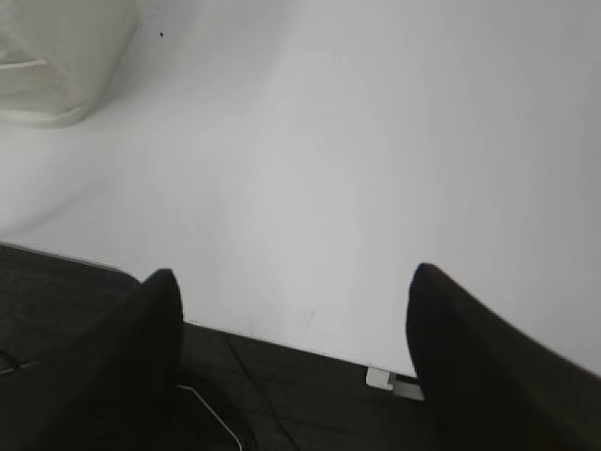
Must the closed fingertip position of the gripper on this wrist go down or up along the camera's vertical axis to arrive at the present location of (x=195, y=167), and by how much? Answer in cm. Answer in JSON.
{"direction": "up", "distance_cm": 5.7}

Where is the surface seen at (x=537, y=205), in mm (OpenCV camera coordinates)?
(178, -2, 352)

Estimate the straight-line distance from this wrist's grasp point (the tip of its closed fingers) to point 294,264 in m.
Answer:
0.215

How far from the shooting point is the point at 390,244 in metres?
0.341

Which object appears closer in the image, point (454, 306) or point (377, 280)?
point (454, 306)

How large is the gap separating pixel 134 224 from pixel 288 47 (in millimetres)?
192

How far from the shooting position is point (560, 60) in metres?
0.392

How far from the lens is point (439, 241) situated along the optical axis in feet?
1.123

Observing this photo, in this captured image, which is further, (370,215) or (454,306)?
(370,215)

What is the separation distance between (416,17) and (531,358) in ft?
1.256

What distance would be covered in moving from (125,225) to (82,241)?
3.2 cm

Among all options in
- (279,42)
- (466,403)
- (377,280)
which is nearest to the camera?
(466,403)

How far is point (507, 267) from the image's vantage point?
337 mm

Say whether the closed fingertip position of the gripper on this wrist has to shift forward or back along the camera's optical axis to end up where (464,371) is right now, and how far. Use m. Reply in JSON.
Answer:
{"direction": "back", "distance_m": 0.034}

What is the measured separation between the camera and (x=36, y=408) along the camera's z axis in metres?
0.064

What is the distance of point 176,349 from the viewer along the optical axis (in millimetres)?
112

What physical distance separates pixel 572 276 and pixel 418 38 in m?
0.226

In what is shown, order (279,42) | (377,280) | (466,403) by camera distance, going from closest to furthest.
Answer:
1. (466,403)
2. (377,280)
3. (279,42)

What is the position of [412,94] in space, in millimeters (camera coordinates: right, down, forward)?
(91, -94, 380)

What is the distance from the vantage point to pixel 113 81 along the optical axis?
1.245 feet

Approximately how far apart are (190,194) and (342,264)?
0.416 ft

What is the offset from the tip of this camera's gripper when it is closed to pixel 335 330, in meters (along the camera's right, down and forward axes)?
(0.024, 0.059, 0.200)

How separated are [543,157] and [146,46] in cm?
33.5

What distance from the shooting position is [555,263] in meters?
0.338

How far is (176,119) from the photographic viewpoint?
37.0 centimetres

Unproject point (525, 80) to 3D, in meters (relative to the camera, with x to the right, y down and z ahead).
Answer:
(0.185, -0.106, 0.386)

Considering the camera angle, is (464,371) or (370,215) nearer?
(464,371)
